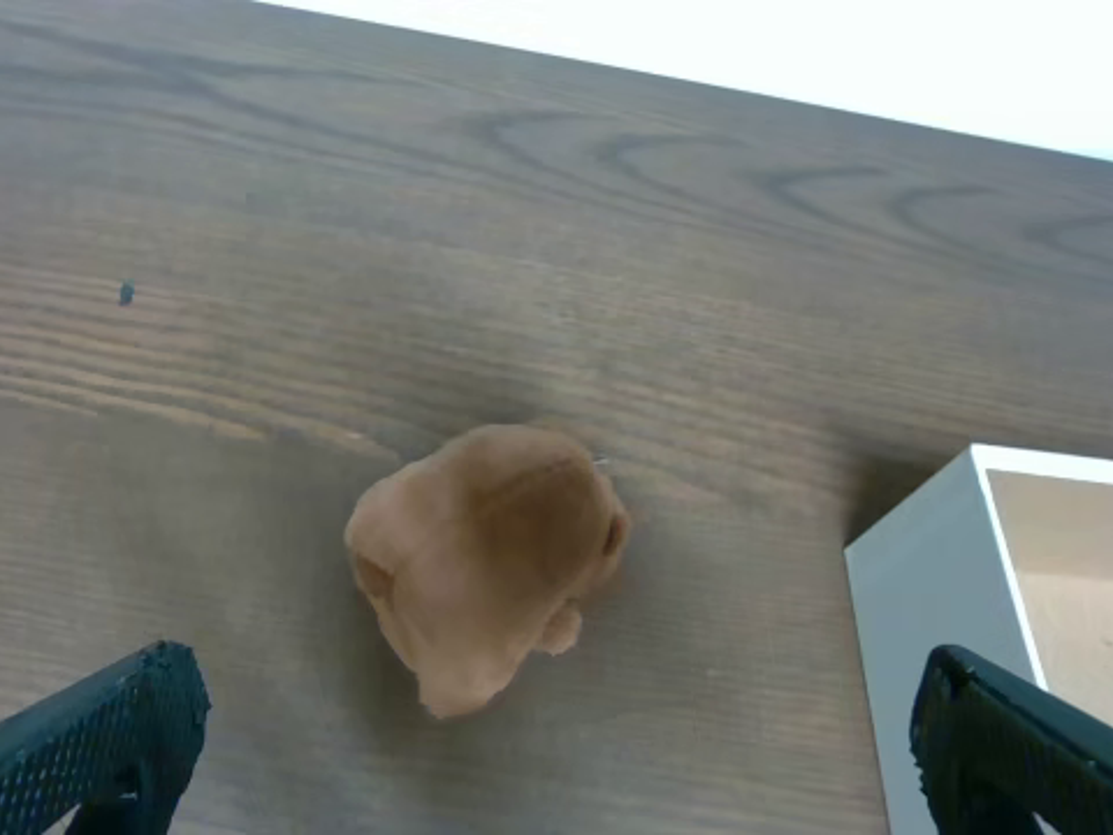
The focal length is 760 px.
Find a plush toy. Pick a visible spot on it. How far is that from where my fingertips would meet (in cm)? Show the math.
Where the fingertips would meet: pixel (539, 685), depth ≈ 9.5 cm
Plush toy: pixel (488, 532), depth ≈ 25.7 cm
Forward = object depth − fingertip depth = 25.7 − 9.5 = 16.2 cm
Right of the fingertips ≈ -1.9 cm
Down from the fingertips ≈ 0.5 cm
Straight-line distance = √(forward² + right² + down²) = √(16.2² + (-1.9)² + 0.5²) = 16.3 cm
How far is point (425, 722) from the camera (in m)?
0.296
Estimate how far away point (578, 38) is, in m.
0.521
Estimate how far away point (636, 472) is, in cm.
37.1
